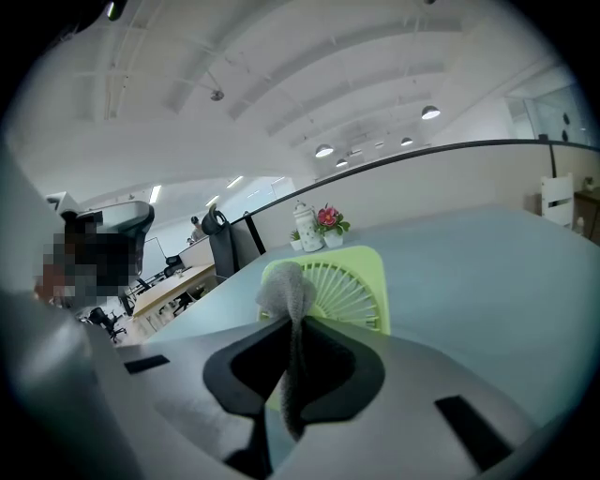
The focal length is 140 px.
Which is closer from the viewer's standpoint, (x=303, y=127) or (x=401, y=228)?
(x=401, y=228)

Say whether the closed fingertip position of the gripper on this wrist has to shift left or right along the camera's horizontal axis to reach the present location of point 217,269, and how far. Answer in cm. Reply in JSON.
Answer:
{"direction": "left", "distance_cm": 61.4}

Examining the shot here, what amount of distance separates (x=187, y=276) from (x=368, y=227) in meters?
1.437

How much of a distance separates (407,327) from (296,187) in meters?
5.394

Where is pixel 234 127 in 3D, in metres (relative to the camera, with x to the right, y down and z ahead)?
(-1.551, -2.794, 2.670)

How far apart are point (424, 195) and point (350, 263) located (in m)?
0.566

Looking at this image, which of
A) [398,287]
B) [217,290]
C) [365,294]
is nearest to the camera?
[365,294]

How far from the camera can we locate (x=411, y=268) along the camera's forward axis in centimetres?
23.3

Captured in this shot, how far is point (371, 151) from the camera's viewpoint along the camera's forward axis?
4.605 m

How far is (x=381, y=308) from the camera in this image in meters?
0.097

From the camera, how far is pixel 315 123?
349.8cm

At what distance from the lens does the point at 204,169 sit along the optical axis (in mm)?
2243

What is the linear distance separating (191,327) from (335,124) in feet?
17.993

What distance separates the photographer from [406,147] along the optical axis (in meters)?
4.040

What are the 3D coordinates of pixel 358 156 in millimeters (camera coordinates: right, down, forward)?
(2402, -3558, 4949)

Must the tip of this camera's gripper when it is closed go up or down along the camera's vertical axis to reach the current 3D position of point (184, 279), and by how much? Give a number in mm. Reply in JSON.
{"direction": "down", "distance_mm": 244}

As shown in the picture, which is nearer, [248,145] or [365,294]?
[365,294]

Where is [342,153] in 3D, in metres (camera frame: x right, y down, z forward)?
(1.812, -3.787, 5.185)

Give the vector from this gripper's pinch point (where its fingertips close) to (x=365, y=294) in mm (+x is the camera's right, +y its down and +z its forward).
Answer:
(61, -11, 0)

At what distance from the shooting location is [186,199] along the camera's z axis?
3936 mm

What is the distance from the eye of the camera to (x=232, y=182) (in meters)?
4.680

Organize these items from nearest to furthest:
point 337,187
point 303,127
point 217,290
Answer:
point 217,290 < point 337,187 < point 303,127

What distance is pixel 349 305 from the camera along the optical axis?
0.359 feet

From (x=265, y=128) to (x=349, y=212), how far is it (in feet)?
13.840

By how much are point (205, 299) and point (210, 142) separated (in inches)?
129.39

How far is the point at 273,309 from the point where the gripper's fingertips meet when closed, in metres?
0.016

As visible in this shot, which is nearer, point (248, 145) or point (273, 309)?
point (273, 309)
